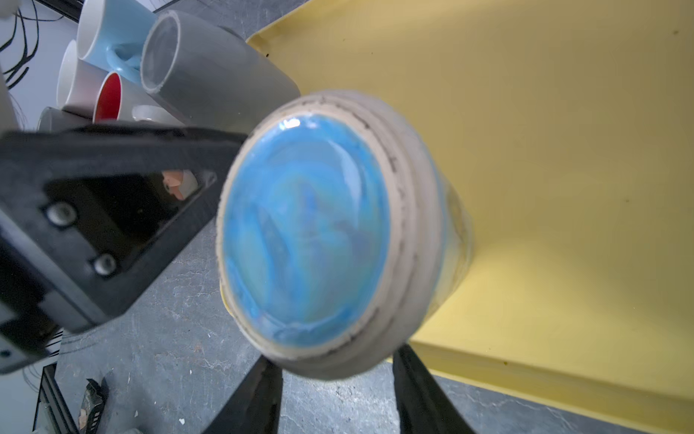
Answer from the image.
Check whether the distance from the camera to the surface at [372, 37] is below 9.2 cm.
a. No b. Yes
a
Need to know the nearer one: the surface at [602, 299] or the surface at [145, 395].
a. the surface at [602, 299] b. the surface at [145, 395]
a
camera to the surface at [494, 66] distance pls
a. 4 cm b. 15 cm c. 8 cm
b
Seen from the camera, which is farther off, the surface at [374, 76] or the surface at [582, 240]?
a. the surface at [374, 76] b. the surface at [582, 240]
a
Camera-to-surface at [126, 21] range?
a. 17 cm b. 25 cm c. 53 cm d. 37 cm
b
